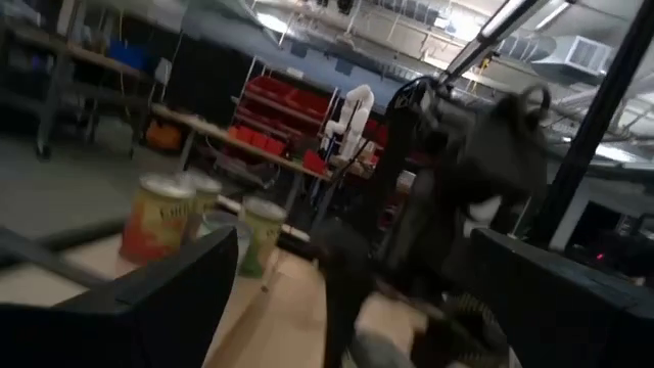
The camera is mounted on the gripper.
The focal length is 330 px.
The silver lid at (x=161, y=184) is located thirty-seven centimetres from the end effector's fingertips.
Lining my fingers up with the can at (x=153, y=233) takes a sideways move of twenty-two centimetres left.
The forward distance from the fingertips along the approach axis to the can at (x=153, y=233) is twenty-five centimetres.
